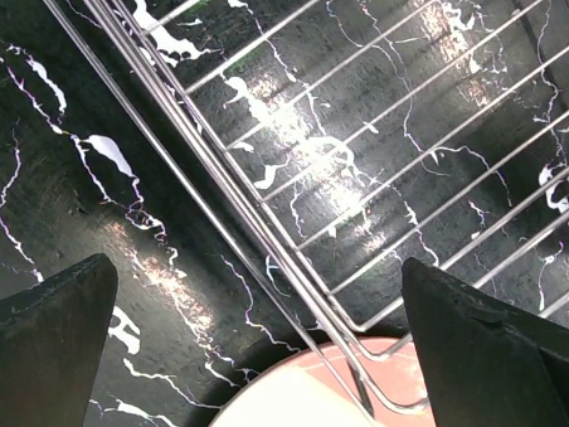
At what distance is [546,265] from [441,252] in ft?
0.252

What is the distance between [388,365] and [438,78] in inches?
6.49

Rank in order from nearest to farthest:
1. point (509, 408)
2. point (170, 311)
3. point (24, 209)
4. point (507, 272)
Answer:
point (509, 408) < point (24, 209) < point (170, 311) < point (507, 272)

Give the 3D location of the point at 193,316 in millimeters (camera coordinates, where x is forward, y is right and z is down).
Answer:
(262, -49, 55)

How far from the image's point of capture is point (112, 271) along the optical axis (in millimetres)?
143

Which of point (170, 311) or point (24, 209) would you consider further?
point (170, 311)

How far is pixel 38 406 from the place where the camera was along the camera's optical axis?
0.096 meters

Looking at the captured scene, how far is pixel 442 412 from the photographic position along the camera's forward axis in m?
0.120

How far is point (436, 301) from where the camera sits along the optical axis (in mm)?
125

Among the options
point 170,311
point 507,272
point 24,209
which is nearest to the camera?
point 24,209

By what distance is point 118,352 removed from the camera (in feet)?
0.839

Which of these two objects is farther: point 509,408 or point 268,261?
point 268,261

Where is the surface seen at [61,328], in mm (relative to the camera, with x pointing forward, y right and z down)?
(105, -49, 25)

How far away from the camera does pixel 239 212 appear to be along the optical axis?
254 millimetres

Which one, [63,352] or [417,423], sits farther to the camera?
[417,423]

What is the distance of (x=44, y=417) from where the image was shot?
0.325 ft

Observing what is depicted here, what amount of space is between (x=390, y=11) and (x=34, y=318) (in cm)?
22.4

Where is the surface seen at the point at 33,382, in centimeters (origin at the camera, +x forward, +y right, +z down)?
(9.3, -4.9, 3.3)

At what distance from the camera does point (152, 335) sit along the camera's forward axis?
10.18 inches

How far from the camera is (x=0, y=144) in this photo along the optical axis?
0.218 metres

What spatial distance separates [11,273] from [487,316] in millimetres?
218

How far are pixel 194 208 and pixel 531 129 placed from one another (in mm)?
198

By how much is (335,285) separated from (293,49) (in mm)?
129
